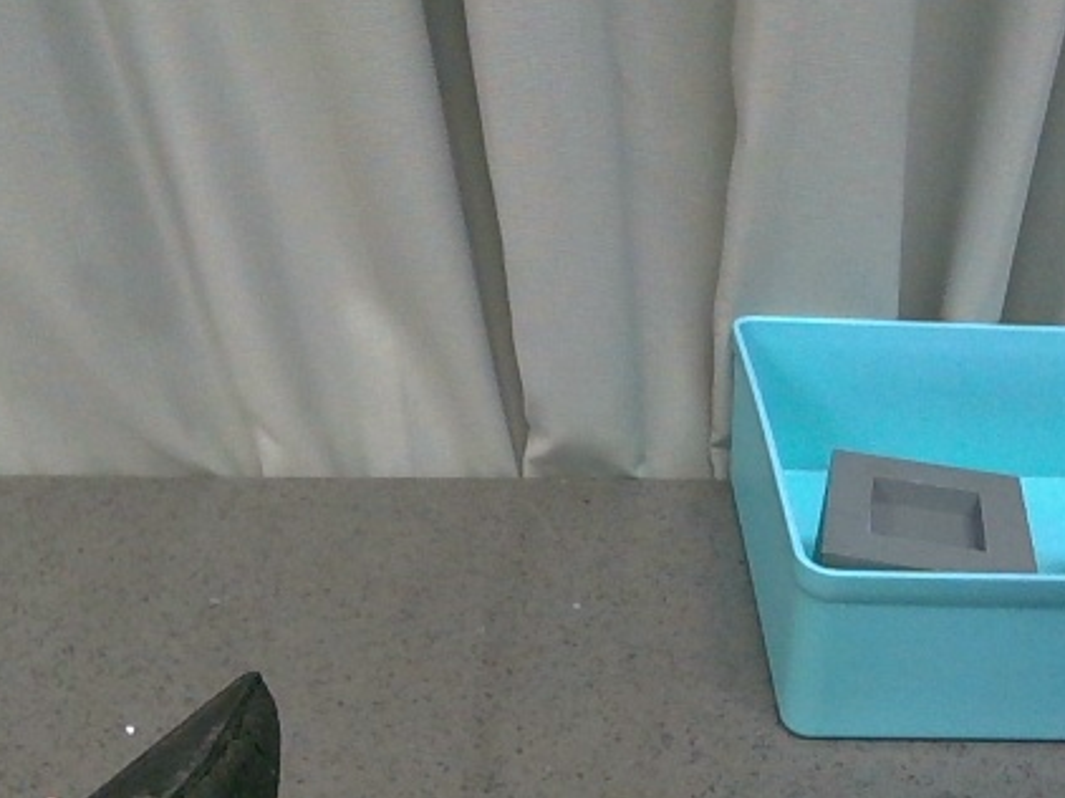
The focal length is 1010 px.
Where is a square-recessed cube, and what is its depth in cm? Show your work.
Pixel: (892, 511)
Endpoints: (822, 507), (1029, 520)
Span in the image = √((1029 − 822)² + (520 − 507)²) = 207 px
True span ≈ 9.4 cm
Distance from the camera = focal length × true span / span in the image = 1010 × 9.4 / 207 = 45.9 cm
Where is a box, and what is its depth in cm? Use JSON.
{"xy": [892, 672], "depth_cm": 42.1}
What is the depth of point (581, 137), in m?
0.500
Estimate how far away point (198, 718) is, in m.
0.088
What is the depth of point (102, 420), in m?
0.597
